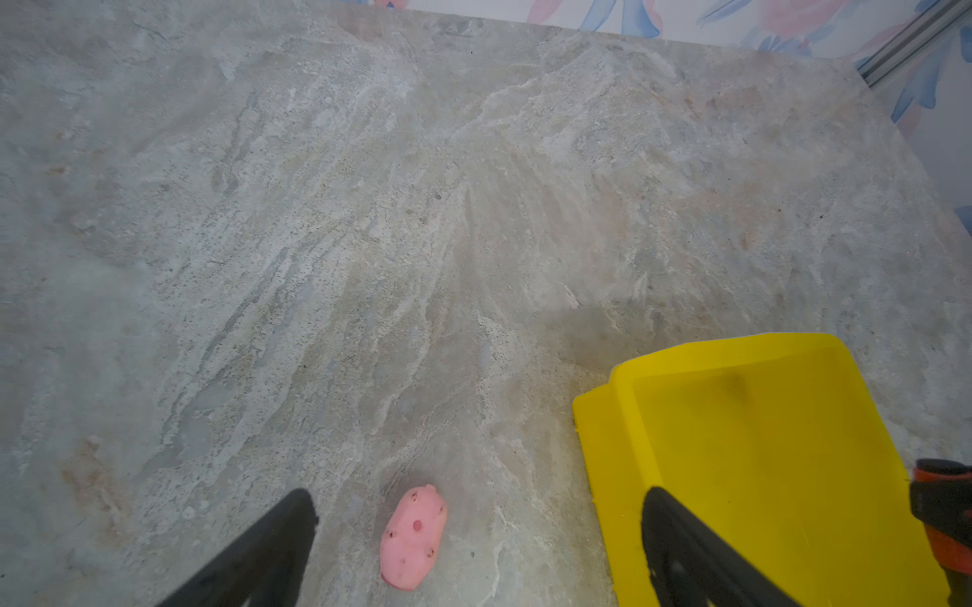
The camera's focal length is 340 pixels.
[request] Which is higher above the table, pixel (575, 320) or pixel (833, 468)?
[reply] pixel (833, 468)
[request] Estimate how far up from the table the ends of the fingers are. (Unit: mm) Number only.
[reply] 130
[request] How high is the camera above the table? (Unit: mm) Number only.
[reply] 234
